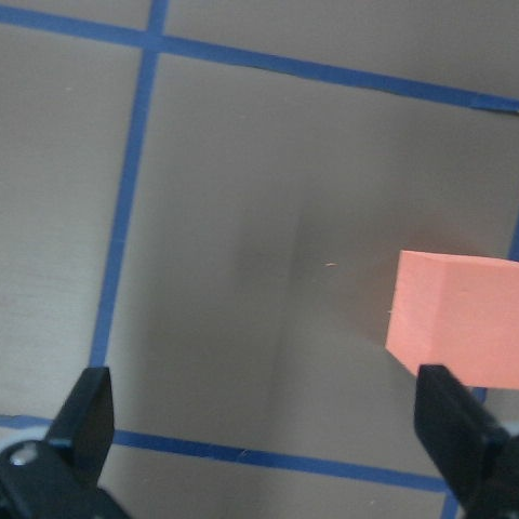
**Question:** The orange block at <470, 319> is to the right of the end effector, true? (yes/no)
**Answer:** Yes.

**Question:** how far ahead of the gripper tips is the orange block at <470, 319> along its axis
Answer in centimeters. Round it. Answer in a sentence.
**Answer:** Only counting the approach direction, the orange block at <470, 319> is forward of the fingertip plane by 10 cm.

